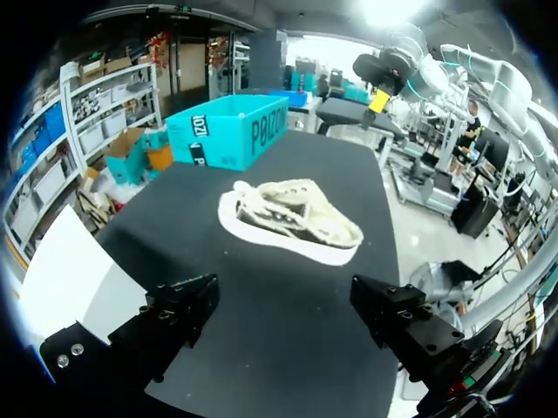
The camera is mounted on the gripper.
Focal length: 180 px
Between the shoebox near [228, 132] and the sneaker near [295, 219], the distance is 0.31 meters.
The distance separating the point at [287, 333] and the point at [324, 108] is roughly 1.53 meters.
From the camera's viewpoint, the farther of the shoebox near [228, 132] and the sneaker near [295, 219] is the shoebox.
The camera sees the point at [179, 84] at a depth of 1.65 meters.
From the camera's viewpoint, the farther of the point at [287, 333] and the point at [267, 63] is the point at [267, 63].
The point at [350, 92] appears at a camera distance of 2.22 meters.
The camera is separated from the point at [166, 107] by 1.90 meters.
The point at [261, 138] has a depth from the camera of 0.52 meters.
